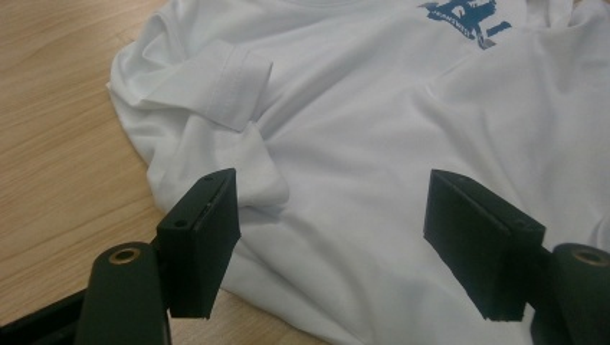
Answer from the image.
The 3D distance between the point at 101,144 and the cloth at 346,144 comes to 124mm.
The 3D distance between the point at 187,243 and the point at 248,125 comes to 88mm.
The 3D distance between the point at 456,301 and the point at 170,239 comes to 110mm.
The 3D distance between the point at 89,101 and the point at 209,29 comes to 87mm.
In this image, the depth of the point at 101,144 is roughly 156mm.
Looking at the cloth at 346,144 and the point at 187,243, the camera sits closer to the point at 187,243.
